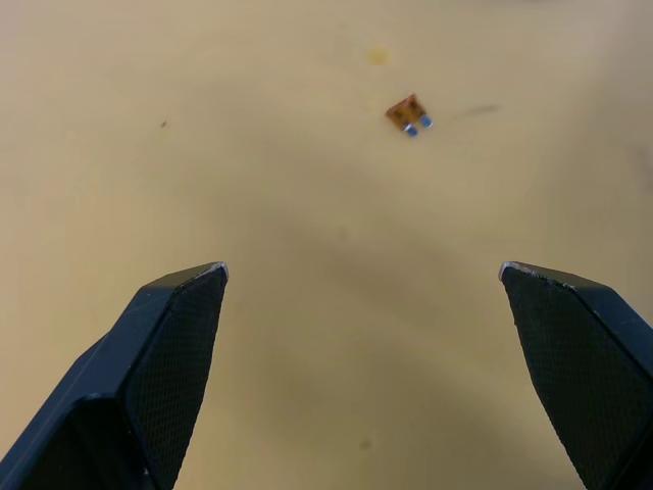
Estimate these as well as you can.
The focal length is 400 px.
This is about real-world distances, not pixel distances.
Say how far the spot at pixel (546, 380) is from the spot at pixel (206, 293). approx. 75 mm
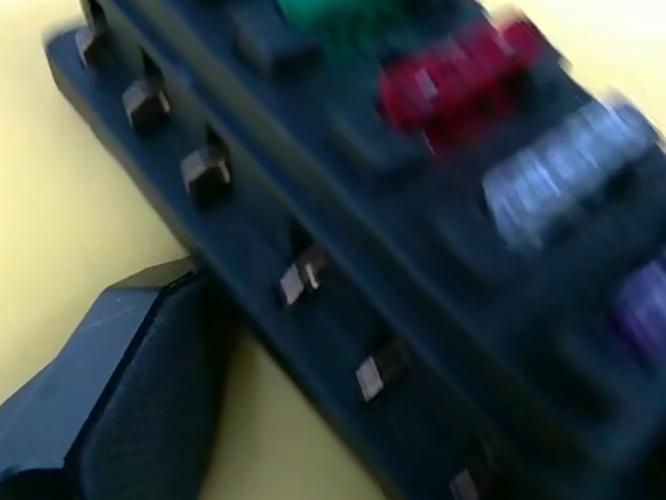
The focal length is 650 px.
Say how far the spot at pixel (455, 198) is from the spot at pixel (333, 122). approx. 17 mm
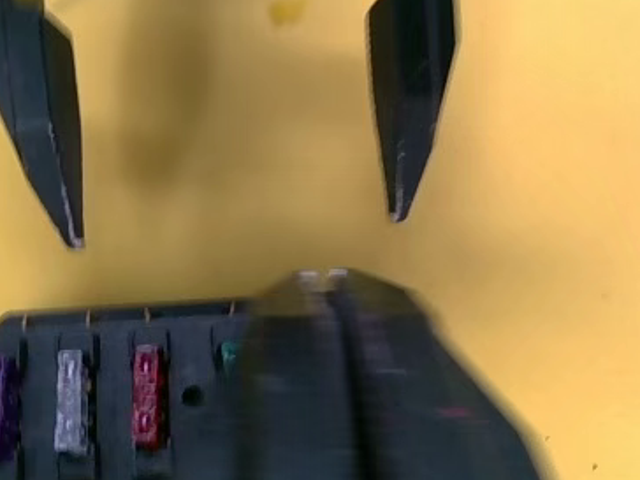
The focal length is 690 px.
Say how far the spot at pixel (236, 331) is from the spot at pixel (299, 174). approx. 57 mm
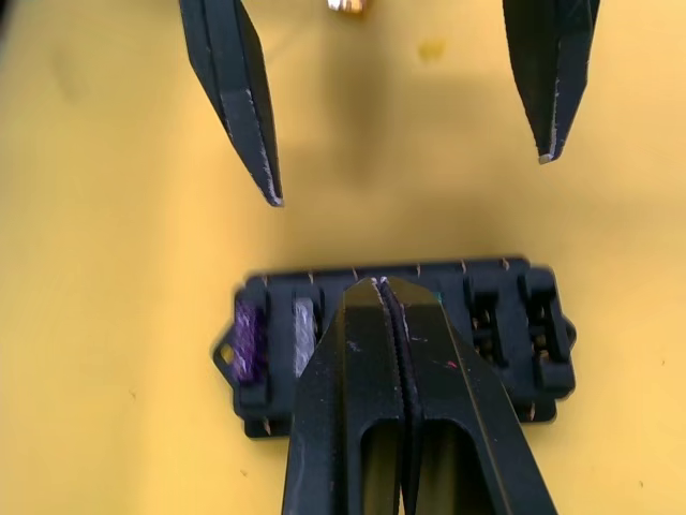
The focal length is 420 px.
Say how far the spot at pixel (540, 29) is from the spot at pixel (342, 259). approx. 88 mm
